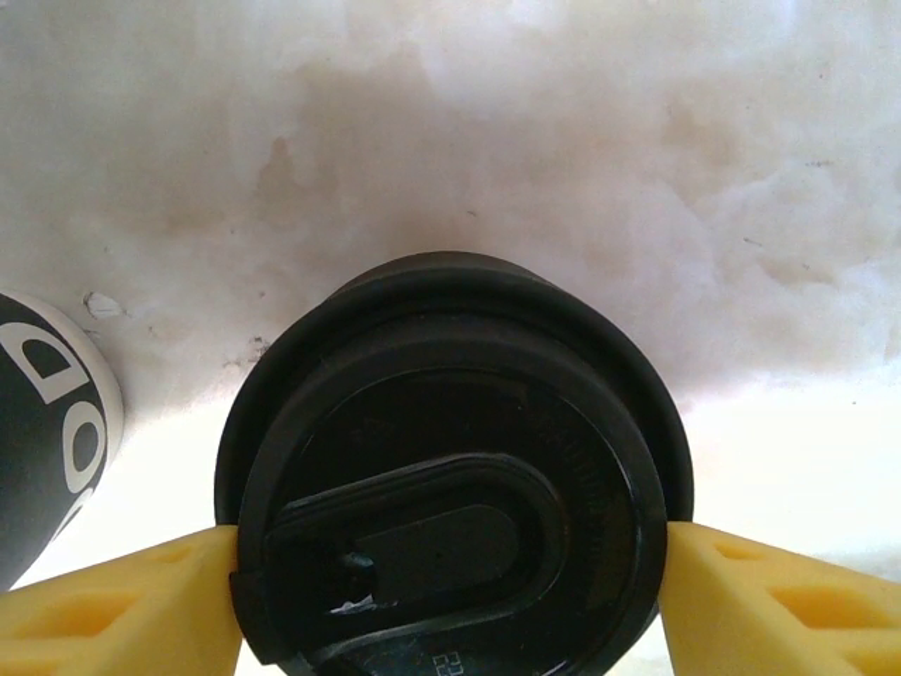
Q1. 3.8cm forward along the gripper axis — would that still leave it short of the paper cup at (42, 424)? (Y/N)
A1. N

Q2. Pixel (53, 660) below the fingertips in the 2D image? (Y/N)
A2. Y.

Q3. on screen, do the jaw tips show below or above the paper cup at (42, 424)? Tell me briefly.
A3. The jaw tips appear below the paper cup at (42, 424) in the camera image.

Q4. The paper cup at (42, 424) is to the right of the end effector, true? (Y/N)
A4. N

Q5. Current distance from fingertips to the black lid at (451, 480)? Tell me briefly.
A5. Distance from the claw tips to the black lid at (451, 480) is estimated at 1.7cm.

